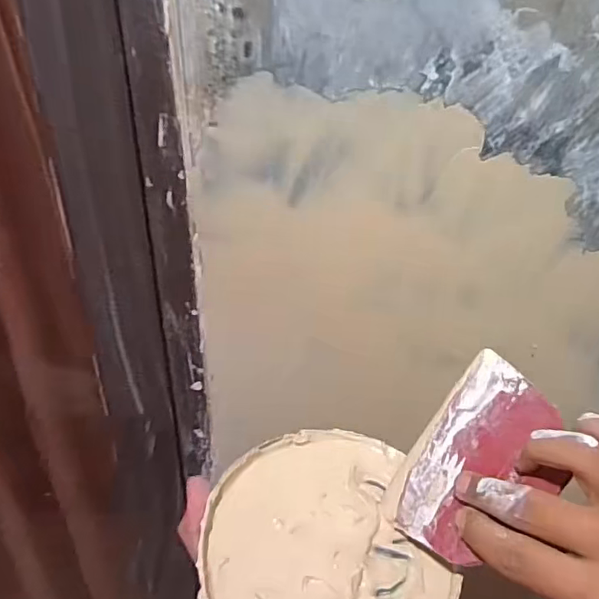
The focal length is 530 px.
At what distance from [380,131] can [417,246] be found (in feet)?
0.32

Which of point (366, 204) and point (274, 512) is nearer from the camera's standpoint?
point (274, 512)

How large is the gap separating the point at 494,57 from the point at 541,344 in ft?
0.82

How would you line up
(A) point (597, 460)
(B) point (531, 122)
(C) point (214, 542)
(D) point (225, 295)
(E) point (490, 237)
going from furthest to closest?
(D) point (225, 295), (E) point (490, 237), (B) point (531, 122), (C) point (214, 542), (A) point (597, 460)

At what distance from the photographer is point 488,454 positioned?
0.28m

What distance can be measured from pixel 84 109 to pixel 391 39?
0.810ft

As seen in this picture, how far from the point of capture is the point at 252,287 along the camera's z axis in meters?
0.49

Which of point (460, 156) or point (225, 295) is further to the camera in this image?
point (225, 295)

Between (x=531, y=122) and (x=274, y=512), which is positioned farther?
(x=531, y=122)

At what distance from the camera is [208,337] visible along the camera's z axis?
1.732 feet

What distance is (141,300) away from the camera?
53.2 cm

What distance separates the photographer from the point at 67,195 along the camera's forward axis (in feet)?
1.64

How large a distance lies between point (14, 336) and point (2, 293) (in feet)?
0.28

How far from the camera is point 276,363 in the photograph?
52.8 centimetres

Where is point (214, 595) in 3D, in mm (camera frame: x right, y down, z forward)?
(-42, 150, 270)

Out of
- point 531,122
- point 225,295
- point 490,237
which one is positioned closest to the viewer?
point 531,122

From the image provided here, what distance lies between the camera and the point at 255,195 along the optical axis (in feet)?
1.49

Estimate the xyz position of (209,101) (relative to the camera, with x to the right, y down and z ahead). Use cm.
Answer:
(-6.4, -14.8, 43.1)

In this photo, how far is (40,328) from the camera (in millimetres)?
936

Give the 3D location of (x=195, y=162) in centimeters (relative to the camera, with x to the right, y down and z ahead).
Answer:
(-7.9, -10.8, 45.5)

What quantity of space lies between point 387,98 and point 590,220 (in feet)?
0.64

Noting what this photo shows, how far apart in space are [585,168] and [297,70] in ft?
0.77

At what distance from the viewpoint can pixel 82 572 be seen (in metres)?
1.16
